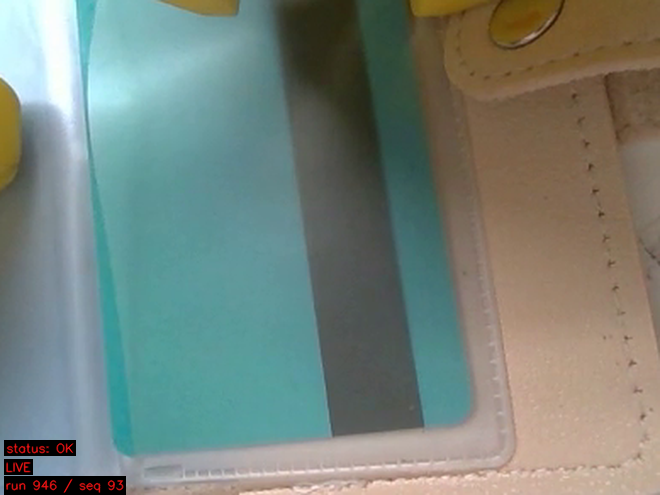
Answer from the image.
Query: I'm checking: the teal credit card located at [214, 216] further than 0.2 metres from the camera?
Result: no
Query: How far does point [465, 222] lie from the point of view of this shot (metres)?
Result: Point [465, 222] sits about 0.087 metres away.
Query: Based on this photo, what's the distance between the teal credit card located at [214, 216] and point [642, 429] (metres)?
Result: Roughly 0.063 metres.
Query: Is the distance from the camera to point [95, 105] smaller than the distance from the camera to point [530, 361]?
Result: no
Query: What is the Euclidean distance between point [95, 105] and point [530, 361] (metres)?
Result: Around 0.079 metres, point to point.
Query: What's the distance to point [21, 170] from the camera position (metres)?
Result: Looks like 0.115 metres.
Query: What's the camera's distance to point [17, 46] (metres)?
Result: Point [17, 46] sits about 0.118 metres away.
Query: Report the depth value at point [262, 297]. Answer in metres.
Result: Point [262, 297] sits about 0.096 metres away.
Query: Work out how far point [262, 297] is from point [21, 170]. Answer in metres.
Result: I get 0.051 metres.
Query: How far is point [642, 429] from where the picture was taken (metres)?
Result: Somewhere near 0.079 metres.
